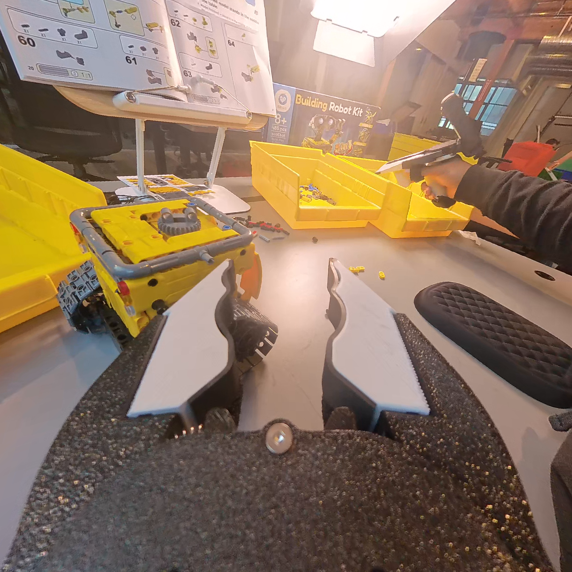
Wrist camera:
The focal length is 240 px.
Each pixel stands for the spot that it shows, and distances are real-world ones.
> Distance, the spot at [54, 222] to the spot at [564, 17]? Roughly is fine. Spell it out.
seven hundred forty-two centimetres
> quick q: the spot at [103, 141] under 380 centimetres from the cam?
yep
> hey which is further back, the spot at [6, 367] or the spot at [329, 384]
the spot at [6, 367]
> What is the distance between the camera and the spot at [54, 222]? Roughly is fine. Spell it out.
twenty-eight centimetres
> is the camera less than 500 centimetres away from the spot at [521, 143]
yep
